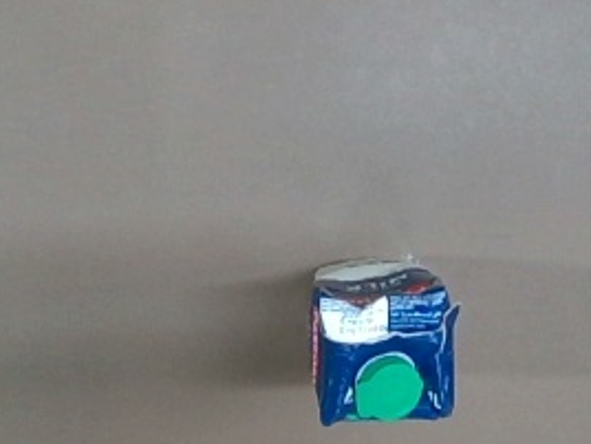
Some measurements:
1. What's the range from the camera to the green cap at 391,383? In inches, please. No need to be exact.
16 in, roughly.
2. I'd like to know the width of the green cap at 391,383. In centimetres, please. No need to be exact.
That'd be about 3 cm.
